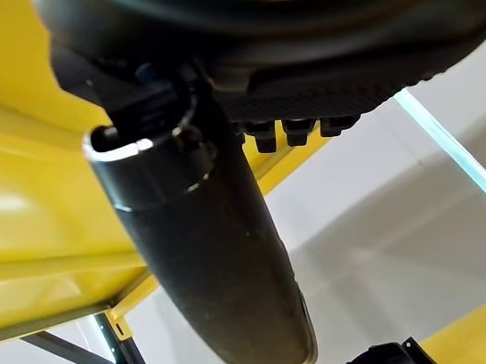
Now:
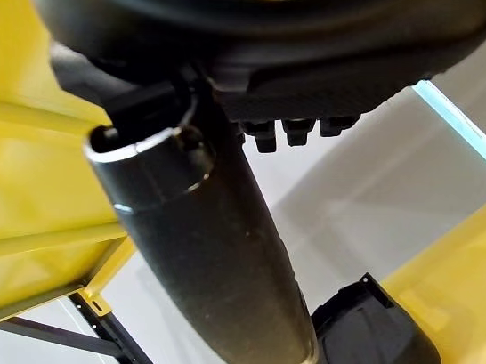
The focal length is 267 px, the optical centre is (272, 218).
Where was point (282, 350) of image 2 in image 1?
on the gripper
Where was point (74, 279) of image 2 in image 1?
[103, 300]
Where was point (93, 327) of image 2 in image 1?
[112, 350]
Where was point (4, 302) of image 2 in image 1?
[38, 315]
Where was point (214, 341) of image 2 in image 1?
on the gripper
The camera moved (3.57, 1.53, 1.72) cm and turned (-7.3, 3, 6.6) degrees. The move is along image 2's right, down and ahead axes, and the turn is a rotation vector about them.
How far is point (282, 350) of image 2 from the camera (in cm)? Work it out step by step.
Same point in image 1: it moves with the camera, so can't triangulate
Depth by eye ≈ 8.8 cm
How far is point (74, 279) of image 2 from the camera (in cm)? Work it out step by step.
Same point in image 1: (103, 300)
Lens distortion: small
Without the rotation = (103, 300) rotated by (7.3, -3, -6.6) degrees = (98, 286)
Parallax in x = 98 - 74 = 24 px
Pixels from centre = 98 - 272 = -174 px
Depth = (focal length * move right - pixels from centre * move ahead) / parallax = (267 * 3.57 - (-174) * 1.72) / 24 = (953.19 - (-299.28)) / 24 = 1252.47 / 24 = 52.2 cm
